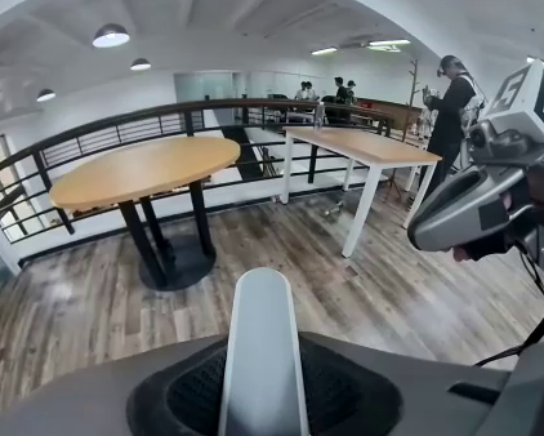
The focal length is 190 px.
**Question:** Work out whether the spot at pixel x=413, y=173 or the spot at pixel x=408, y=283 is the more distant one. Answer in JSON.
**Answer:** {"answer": "spot at pixel x=413, y=173"}

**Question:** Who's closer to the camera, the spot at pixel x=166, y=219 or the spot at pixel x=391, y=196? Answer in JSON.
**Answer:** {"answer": "spot at pixel x=166, y=219"}

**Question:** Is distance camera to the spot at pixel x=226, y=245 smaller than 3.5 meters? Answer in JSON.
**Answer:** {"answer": true}

